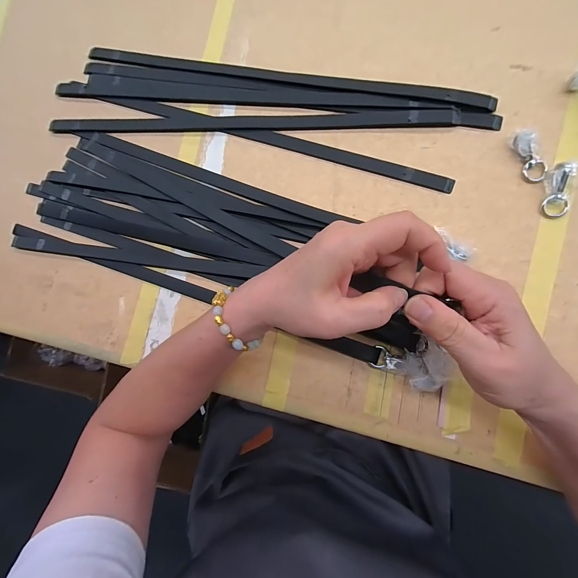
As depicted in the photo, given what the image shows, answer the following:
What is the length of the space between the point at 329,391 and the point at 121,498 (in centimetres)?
19.7

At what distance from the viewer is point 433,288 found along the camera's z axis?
20.6 cm

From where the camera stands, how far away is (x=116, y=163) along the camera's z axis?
377 millimetres

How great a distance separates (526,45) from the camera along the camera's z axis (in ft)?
1.029

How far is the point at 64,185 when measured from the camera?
1.274ft

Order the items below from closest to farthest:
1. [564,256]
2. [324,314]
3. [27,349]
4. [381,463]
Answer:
[324,314], [564,256], [381,463], [27,349]

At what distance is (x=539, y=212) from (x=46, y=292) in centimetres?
57.2

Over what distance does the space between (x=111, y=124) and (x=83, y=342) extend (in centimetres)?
28.2

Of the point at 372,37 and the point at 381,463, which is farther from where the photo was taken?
the point at 381,463

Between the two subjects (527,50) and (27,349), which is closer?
(527,50)

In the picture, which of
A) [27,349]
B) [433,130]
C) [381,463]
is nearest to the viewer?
[433,130]

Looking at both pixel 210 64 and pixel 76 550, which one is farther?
pixel 210 64

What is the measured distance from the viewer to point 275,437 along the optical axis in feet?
1.415

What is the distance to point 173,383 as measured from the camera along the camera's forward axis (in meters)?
0.258

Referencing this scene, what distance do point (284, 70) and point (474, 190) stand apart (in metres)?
0.261

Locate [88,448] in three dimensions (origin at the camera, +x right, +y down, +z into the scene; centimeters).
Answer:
(-18.4, 14.6, 27.3)

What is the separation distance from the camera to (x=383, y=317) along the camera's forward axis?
0.188m

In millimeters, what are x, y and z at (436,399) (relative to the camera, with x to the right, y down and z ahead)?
(144, 108, 292)

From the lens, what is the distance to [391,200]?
32.3cm

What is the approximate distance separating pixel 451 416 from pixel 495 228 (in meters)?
0.192

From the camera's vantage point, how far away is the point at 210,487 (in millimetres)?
485

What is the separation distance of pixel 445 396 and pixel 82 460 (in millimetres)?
340

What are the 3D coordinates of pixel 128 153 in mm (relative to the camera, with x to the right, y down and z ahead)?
(-204, -171, 376)
